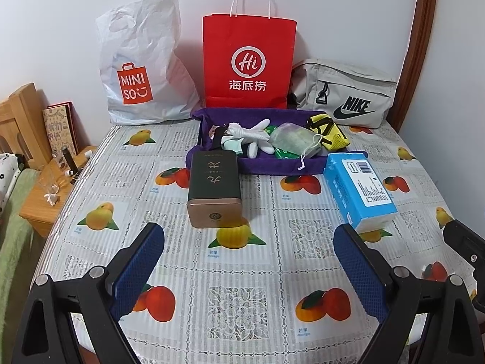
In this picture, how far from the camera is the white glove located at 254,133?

44.6cm

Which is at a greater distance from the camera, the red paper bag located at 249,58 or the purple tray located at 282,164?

The red paper bag

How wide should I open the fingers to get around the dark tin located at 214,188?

7.7cm

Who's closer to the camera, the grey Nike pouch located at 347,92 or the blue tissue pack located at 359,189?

The blue tissue pack

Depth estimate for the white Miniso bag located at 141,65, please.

41.4cm

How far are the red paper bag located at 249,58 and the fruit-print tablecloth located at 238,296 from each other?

50.4cm

